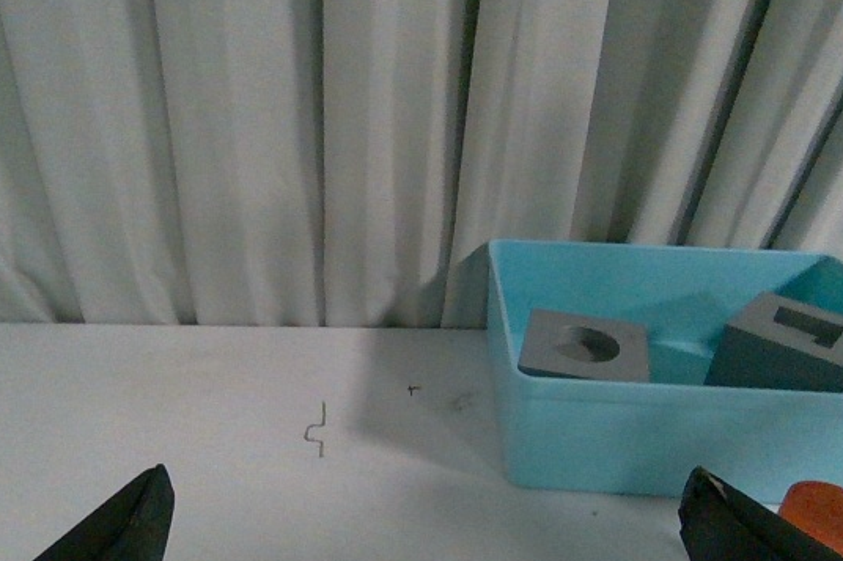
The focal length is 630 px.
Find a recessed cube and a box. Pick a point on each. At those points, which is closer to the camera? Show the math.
Recessed cube: at (568, 344), depth ≈ 48.6 cm
Box: at (600, 436), depth ≈ 42.2 cm
Compare the depths: 42.2 < 48.6
Closer: box
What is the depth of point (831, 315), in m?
0.51
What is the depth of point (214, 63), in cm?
50.4
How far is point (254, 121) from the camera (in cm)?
53.5
